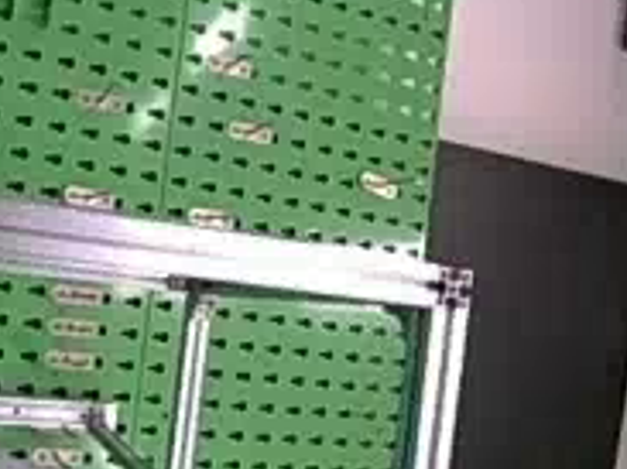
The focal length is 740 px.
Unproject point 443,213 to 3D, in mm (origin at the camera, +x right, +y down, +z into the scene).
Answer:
(245, -36, 1489)

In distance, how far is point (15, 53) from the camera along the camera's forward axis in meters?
1.07

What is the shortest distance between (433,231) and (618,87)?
0.62 metres

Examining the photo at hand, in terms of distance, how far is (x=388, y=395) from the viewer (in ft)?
4.39

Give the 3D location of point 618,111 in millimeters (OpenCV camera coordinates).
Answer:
(665, -267, 1780)

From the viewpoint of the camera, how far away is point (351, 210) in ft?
4.32

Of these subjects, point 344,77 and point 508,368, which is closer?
point 344,77

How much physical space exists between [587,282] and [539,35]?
0.53m

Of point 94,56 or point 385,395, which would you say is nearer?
point 94,56

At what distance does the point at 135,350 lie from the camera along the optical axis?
3.700 feet

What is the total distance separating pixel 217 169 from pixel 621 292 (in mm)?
986

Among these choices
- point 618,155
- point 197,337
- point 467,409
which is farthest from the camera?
point 618,155

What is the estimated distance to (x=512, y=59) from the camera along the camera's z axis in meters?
1.65

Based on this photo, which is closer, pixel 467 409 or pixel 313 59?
pixel 313 59

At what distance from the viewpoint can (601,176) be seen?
1.69 metres

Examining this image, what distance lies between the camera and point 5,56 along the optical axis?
1.07m

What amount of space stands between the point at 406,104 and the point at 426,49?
11.0 cm

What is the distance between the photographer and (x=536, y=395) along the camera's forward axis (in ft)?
5.19

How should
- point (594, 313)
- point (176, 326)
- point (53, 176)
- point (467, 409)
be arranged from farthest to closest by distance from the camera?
point (594, 313) > point (467, 409) > point (176, 326) > point (53, 176)

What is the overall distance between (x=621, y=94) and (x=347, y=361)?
94.4 centimetres

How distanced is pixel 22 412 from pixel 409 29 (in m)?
0.94

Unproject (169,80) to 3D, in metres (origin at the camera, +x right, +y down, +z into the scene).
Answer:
(-0.231, -0.243, 1.181)

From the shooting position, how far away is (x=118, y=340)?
1.12 metres
